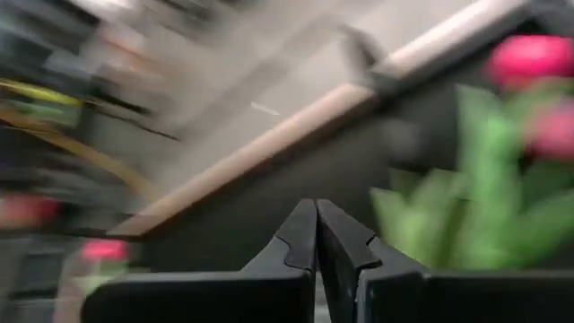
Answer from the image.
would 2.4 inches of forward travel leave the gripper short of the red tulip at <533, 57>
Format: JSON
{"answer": true}
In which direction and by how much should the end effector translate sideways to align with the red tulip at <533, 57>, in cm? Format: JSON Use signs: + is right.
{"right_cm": 17.7}
